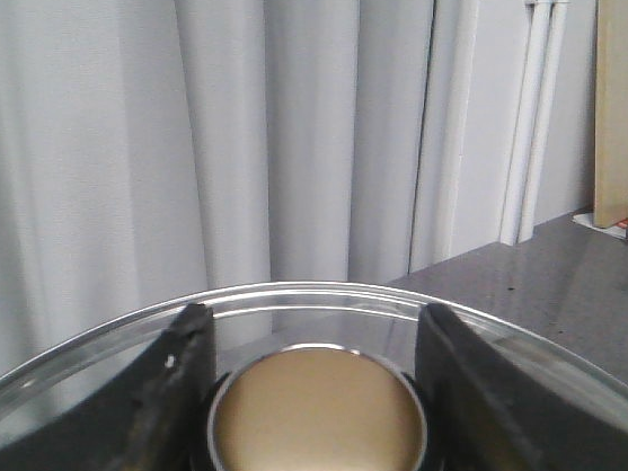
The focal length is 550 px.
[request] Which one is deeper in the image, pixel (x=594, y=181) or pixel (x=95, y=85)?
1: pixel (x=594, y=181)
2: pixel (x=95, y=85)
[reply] 1
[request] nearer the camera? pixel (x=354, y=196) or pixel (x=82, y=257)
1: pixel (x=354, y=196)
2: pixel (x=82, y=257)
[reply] 2
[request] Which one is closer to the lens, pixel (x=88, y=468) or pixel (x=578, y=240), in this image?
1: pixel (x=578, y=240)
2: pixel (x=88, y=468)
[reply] 2
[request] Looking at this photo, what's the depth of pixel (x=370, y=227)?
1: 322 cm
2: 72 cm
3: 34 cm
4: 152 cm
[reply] 2
